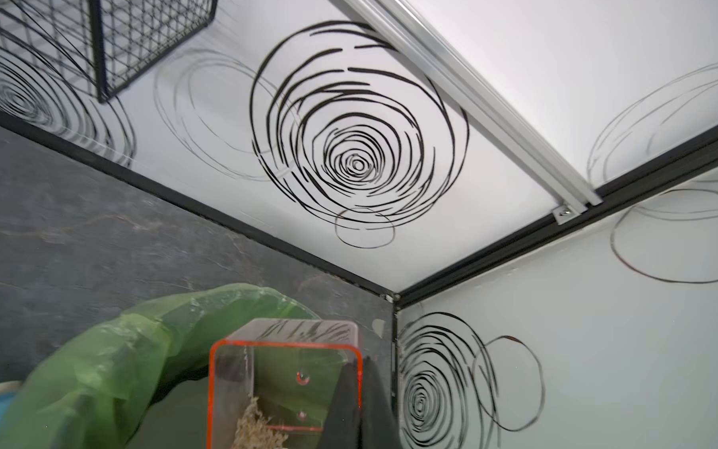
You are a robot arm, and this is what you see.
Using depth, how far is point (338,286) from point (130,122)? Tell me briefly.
Just about 43.9 cm.
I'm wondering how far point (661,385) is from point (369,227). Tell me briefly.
Best guess: 41.4 cm.
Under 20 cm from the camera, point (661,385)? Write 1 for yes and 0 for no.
0
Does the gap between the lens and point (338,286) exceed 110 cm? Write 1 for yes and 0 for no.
0
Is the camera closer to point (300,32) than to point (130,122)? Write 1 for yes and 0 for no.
1
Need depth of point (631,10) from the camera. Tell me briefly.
Roughly 25.2 cm from the viewpoint.
